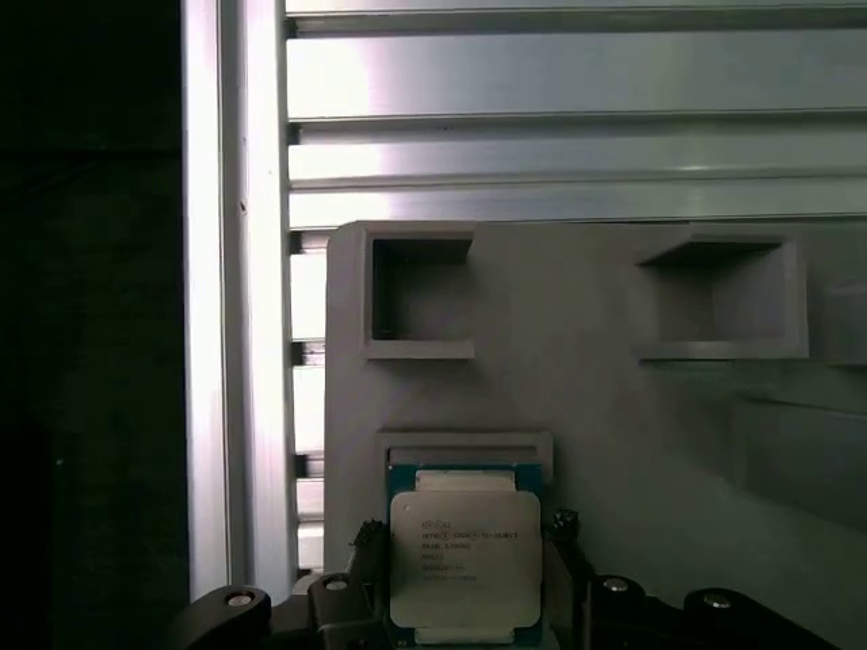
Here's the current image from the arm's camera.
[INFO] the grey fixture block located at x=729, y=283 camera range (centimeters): 17.6
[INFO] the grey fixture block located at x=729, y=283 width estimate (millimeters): 47
